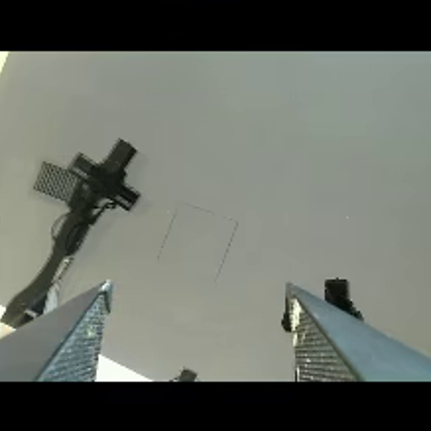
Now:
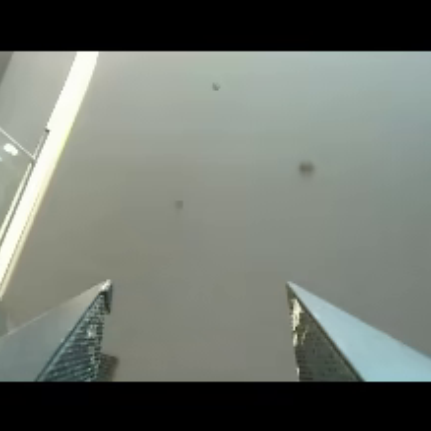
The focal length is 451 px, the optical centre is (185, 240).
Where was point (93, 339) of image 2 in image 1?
on the gripper
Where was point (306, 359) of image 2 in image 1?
on the gripper
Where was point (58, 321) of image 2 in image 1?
on the gripper
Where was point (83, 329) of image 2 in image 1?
on the gripper
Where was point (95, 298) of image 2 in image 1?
on the gripper
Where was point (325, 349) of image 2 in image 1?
on the gripper
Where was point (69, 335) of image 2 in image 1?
on the gripper
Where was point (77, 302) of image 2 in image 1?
on the gripper
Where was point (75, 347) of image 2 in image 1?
on the gripper
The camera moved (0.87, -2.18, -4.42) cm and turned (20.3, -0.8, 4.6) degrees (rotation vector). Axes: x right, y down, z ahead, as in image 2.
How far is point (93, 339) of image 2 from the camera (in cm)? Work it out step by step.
Same point in image 1: it moves with the camera, so can't triangulate
Depth by eye ≈ 14.7 cm
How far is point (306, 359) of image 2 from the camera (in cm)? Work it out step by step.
Same point in image 1: it moves with the camera, so can't triangulate
Depth by eye ≈ 14.8 cm
